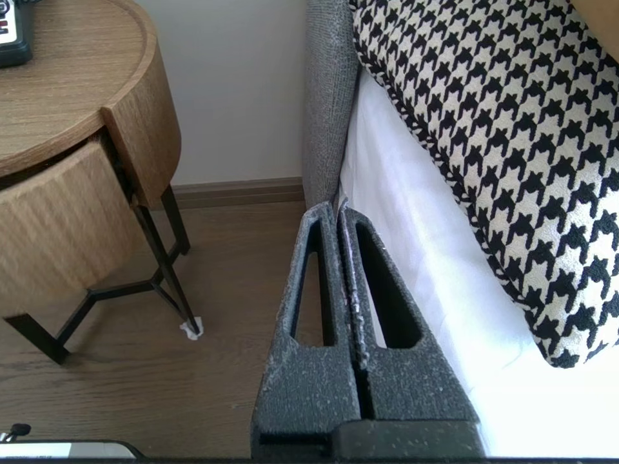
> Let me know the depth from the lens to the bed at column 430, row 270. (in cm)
27.5 centimeters
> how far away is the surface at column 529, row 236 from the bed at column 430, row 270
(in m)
0.096 meters
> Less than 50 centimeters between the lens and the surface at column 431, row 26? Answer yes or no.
yes
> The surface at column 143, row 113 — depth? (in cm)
40.4 centimeters
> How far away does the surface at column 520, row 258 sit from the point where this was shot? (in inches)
7.3 inches
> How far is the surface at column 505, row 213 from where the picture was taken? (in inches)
7.6 inches
